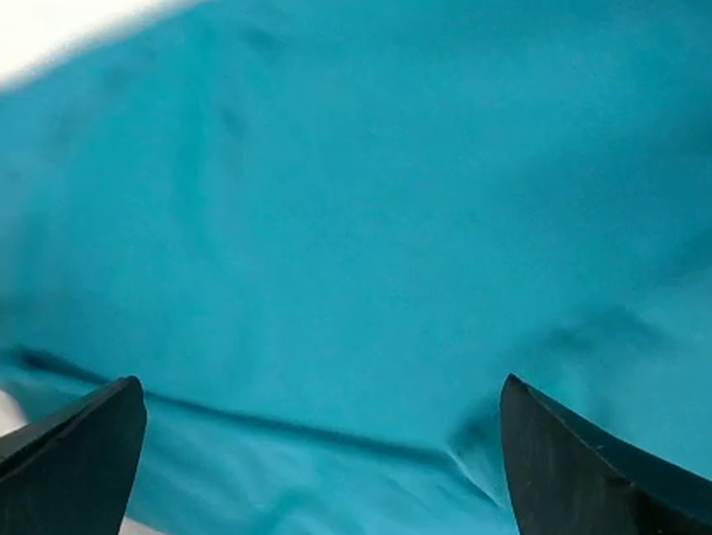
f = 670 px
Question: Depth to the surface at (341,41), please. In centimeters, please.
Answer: The camera is 22.3 centimeters from the surface at (341,41).

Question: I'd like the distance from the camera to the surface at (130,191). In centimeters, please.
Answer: 31.3 centimeters.

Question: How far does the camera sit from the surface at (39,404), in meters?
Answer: Somewhere near 0.451 meters.

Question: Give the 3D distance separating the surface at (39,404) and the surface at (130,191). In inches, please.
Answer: About 8.7 inches.

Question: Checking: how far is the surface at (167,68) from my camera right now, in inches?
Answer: I'd estimate 10.6 inches.

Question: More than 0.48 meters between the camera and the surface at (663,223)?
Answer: No.

